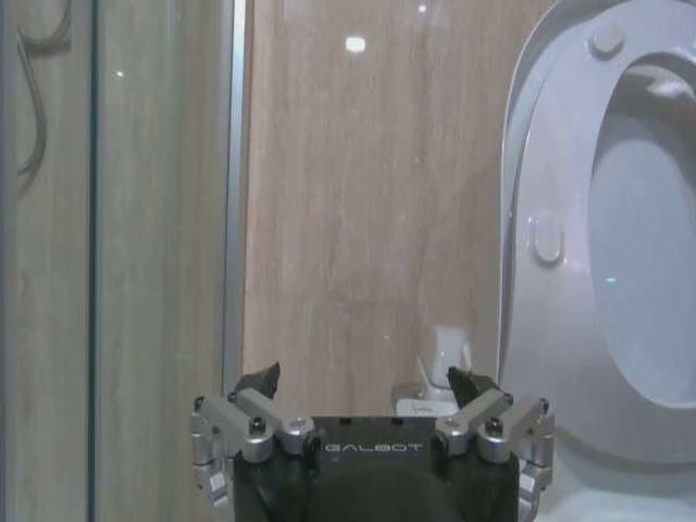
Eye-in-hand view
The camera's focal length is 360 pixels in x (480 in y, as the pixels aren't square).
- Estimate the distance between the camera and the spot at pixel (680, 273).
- 446 millimeters
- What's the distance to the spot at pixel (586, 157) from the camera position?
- 401 millimeters
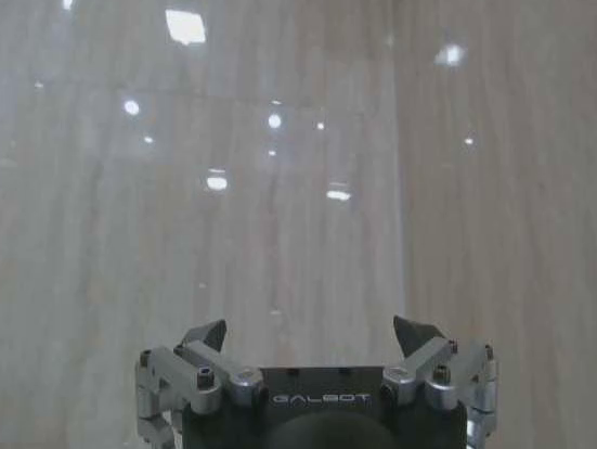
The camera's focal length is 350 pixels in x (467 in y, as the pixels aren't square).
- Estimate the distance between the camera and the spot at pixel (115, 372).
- 700 millimeters
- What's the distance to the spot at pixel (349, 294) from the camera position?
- 779 millimeters
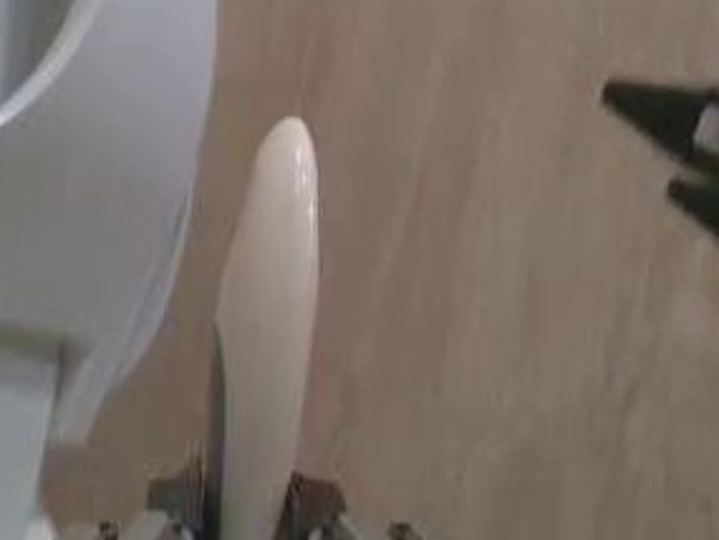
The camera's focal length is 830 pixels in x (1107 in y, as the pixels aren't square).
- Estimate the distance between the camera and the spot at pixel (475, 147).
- 656 millimeters
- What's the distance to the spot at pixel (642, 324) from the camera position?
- 592 millimeters
